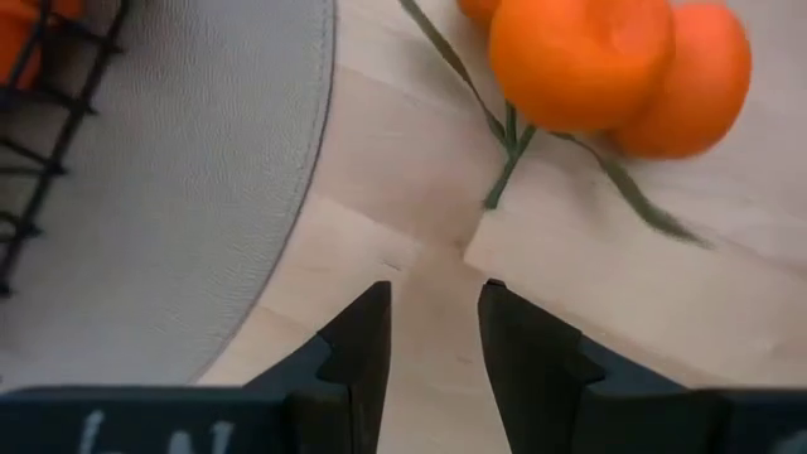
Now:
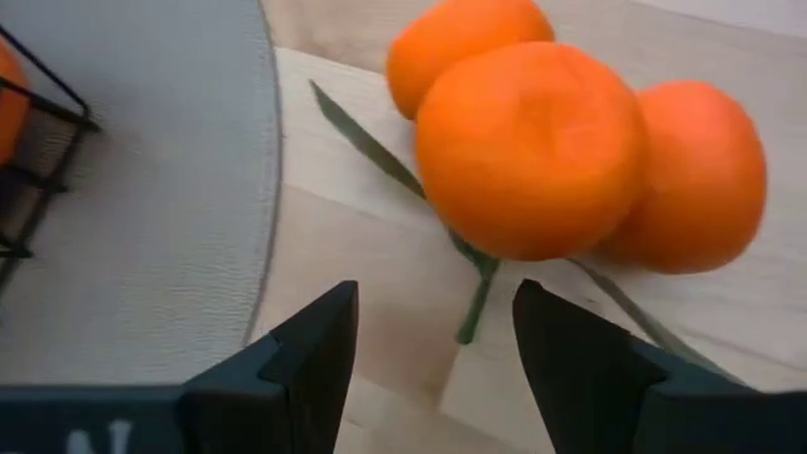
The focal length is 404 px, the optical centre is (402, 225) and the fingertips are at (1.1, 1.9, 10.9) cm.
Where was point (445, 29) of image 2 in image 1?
out of view
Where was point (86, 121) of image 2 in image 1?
out of view
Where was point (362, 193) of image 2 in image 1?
[408, 78]
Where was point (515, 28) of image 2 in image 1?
out of view
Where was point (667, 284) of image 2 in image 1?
[653, 172]
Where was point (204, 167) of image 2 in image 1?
[261, 41]
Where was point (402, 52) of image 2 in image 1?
out of view
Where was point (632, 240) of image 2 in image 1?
[634, 131]
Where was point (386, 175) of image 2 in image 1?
[440, 60]
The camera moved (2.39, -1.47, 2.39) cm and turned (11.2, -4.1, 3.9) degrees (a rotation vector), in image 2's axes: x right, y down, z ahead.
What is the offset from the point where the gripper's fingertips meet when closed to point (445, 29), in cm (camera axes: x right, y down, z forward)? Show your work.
In image 1: out of view, so can't triangulate
Depth by eye ≈ 9.8 cm
Right of the camera = (x − centre x) × depth / focal length = (445 − 402) × 9.8 / 404 = 1.0 cm
Down from the camera = (y − centre y) × depth / focal length = (29 − 225) × 9.8 / 404 = -4.8 cm
Offset = (right, down, depth) − fingertips = (1.0, -4.8, 9.8) − (1.1, 1.9, 10.9) = (-0.1, -6.7, -1.1) cm
Between the fingers? no
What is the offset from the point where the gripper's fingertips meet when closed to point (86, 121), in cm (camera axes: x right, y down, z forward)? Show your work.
In image 1: out of view, so can't triangulate
Depth by eye ≈ 14.5 cm
Right of the camera ≈ -11.5 cm
Down from the camera ≈ -3.8 cm
Offset = (right, down, depth) − fingertips = (-11.5, -3.8, 14.5) − (1.1, 1.9, 10.9) = (-12.6, -5.7, 3.6) cm
Between the fingers? no
